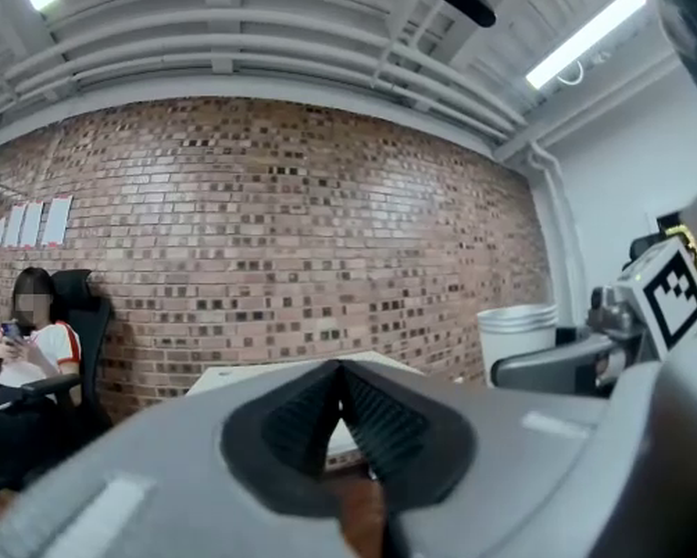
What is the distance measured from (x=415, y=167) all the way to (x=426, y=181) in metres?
0.121

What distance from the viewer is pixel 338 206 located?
1.029 meters

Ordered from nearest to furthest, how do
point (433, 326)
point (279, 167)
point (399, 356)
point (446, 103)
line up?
point (279, 167)
point (399, 356)
point (433, 326)
point (446, 103)

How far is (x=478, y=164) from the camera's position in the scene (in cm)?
159.9

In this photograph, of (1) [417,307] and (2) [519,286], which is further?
(2) [519,286]

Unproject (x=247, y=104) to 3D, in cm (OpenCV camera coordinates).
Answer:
(-57.2, -101.6, 88.3)

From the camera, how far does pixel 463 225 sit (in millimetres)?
1372

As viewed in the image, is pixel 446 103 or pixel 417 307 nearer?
pixel 417 307

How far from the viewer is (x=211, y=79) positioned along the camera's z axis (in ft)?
2.591

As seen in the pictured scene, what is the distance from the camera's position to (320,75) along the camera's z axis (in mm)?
1169

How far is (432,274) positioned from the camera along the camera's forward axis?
121.1 centimetres

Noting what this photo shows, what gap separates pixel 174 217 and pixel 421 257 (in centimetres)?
130.6

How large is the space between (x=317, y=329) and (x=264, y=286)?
1.005 feet

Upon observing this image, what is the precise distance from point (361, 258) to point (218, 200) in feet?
2.469

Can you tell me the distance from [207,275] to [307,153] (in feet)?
2.663

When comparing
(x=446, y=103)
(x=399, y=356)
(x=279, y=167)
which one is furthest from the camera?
(x=446, y=103)

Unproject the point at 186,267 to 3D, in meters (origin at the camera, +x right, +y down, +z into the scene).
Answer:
(-0.692, -0.037, 0.741)

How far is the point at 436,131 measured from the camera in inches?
56.39

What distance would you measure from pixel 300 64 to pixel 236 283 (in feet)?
4.221

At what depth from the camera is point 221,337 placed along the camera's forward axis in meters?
0.775

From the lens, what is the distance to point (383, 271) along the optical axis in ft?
3.573

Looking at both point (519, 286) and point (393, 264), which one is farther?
point (519, 286)

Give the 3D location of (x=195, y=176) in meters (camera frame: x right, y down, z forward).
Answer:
(-0.731, -0.481, 0.767)
